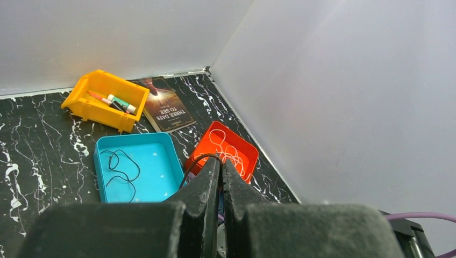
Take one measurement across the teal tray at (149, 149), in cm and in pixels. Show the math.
Actual size ≈ 19.4 cm
Edges: (96, 171), (180, 165)
Size in pixels = √((180 − 96)² + (171 − 165)²) = 84 px
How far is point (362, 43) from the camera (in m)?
0.61
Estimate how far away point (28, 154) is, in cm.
49.1
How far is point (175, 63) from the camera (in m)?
0.84
